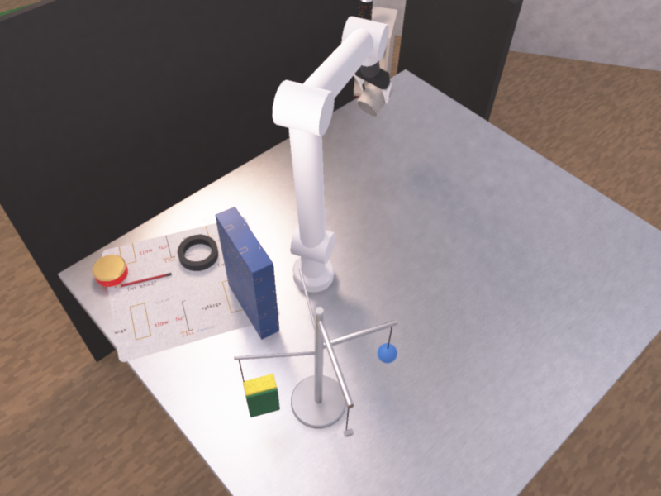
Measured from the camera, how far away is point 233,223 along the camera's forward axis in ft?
4.455

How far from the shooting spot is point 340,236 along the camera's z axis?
5.595 ft

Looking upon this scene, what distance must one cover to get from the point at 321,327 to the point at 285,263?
57.3cm

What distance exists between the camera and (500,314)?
5.118 feet

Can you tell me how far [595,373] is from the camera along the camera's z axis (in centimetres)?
146.4

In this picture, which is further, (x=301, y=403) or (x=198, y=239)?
(x=198, y=239)

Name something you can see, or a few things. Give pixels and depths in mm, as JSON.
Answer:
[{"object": "box", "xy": [249, 271], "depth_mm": 1297}, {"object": "can", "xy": [110, 270], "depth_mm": 1576}, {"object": "ball", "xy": [387, 353], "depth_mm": 1284}]

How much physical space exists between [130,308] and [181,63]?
74.6 centimetres

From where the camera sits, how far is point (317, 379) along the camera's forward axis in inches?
50.89

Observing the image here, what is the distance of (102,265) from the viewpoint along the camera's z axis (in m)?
1.585

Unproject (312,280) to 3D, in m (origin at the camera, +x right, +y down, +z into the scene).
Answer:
(-0.046, 0.084, 1.570)

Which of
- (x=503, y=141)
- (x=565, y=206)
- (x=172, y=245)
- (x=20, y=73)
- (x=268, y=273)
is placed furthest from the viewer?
(x=503, y=141)

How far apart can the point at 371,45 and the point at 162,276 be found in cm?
78.6

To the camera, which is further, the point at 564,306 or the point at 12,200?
the point at 12,200

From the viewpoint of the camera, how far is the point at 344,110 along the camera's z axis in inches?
80.16

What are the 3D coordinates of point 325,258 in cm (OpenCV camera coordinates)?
(-1.1, 2.5, 148.9)

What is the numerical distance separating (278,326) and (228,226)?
0.300 meters

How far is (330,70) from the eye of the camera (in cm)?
119.6
